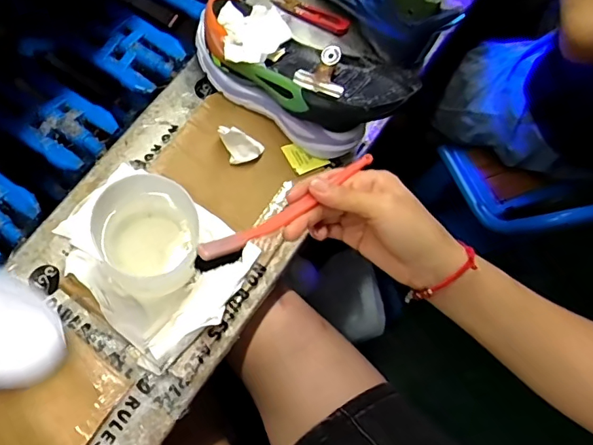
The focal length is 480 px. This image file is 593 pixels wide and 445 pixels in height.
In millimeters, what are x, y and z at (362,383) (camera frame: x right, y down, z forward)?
(66, 175, 530)

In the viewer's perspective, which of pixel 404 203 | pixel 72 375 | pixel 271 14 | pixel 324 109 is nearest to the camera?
pixel 404 203

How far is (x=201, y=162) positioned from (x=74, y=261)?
175 mm

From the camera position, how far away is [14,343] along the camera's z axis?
0.378 meters

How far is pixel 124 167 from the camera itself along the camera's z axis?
0.508 m

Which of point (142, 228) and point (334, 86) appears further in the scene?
point (334, 86)

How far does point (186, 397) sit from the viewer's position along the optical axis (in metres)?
0.434

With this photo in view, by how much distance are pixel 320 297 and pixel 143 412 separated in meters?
0.656

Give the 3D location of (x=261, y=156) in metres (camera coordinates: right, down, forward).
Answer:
(-0.043, -0.073, 0.537)

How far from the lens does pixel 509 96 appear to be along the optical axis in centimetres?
80.0

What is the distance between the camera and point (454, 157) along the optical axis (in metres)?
0.871

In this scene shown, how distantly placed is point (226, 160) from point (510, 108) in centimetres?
49.0

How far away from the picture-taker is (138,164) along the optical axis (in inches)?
20.19

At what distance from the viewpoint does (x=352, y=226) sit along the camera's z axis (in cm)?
42.0

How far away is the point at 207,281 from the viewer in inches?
18.11

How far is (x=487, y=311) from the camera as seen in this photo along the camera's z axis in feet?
1.276

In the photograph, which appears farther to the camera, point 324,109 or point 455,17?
point 455,17

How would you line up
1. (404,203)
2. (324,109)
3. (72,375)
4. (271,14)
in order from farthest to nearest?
(271,14), (324,109), (72,375), (404,203)

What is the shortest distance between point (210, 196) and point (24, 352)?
242 mm

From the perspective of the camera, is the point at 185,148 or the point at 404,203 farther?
the point at 185,148

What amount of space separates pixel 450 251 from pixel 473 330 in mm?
76

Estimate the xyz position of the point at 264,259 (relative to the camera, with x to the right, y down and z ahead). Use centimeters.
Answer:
(-3.6, 3.9, 49.6)

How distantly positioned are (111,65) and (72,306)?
32.6 centimetres
